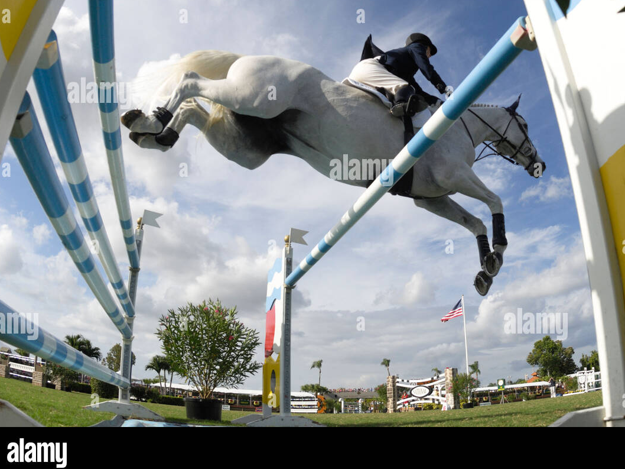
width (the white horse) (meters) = 0.6
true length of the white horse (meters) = 2.7
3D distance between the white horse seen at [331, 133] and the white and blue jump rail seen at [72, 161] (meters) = 1.6
